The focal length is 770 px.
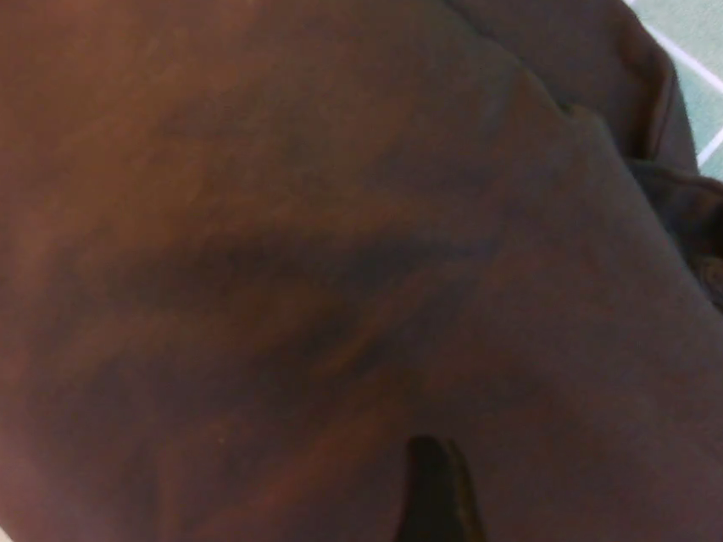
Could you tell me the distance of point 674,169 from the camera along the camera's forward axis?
24.4 centimetres

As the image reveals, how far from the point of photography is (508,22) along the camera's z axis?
0.249m

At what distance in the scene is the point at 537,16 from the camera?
0.249 m

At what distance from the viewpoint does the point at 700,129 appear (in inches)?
10.01

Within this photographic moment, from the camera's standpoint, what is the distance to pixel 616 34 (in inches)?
9.70

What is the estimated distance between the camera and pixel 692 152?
0.246 meters

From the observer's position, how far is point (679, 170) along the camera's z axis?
245mm

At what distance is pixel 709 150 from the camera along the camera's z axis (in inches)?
9.97
